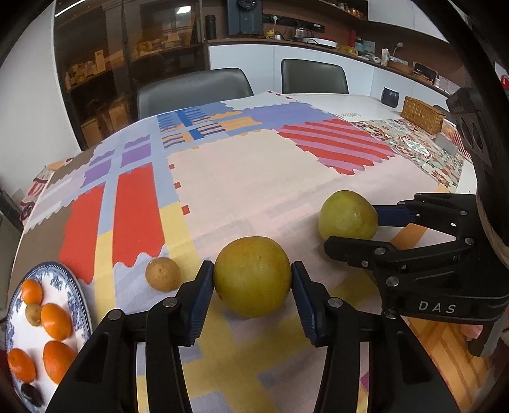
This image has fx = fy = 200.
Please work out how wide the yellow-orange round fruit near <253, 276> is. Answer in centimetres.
Roughly 4.4 cm.
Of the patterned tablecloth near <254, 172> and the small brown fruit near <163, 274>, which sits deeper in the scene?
The patterned tablecloth, it's more distant.
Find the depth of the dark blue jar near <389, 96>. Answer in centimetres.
The depth is 60.4 cm.
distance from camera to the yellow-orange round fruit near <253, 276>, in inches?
Approximately 3.9 in.
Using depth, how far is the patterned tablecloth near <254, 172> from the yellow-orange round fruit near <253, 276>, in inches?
Estimated: 6.5 in.
